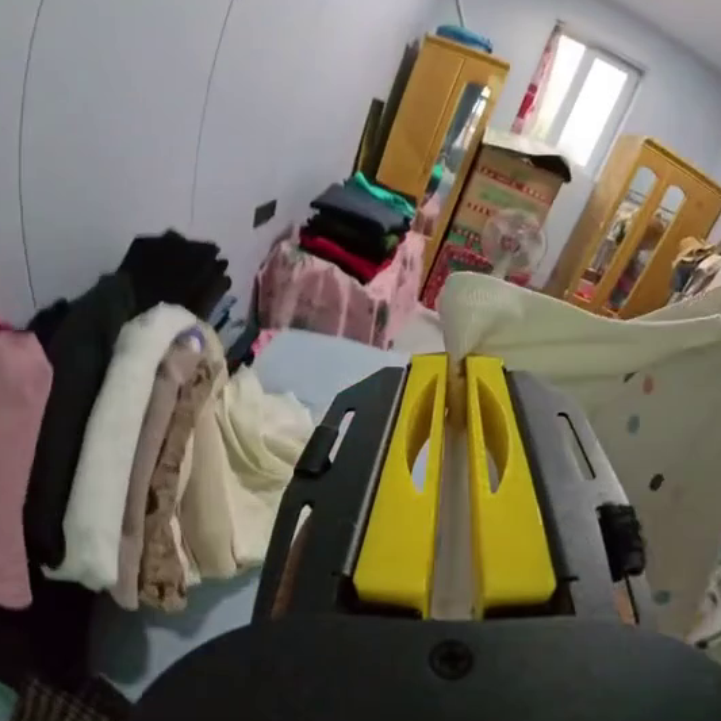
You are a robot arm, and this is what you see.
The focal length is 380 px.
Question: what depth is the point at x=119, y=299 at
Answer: About 53.1cm.

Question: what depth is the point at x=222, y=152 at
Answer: About 116.9cm.

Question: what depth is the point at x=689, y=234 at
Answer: About 249.9cm.

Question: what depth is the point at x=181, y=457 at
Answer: About 51.6cm.

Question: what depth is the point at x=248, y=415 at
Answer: About 72.0cm.

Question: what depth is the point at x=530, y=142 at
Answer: About 254.7cm.

